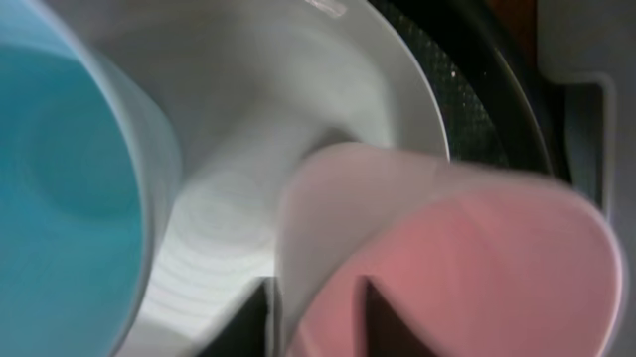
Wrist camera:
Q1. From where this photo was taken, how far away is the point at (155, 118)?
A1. Roughly 12.3 centimetres

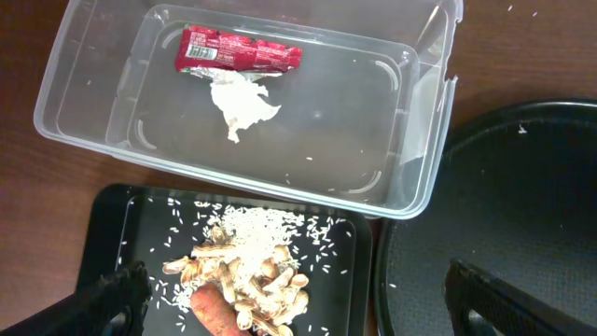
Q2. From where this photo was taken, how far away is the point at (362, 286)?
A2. Roughly 30.0 centimetres

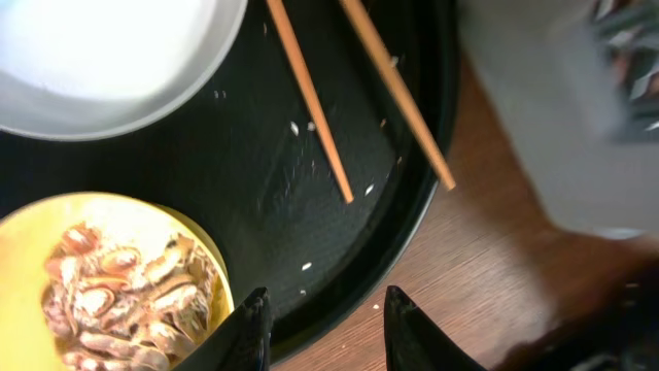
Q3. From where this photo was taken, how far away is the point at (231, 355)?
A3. Roughly 6.0 centimetres

